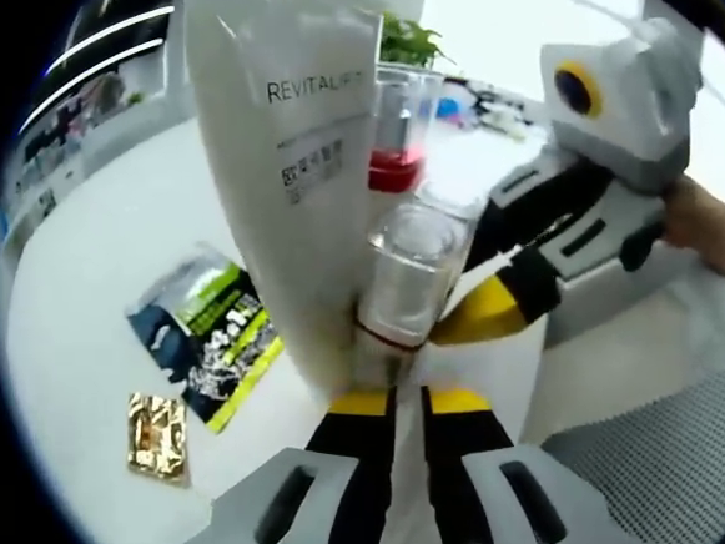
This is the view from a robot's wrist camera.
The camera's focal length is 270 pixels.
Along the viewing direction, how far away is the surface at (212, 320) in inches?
7.2 inches

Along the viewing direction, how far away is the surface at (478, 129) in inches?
27.1 inches

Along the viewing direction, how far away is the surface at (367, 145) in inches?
2.7 inches

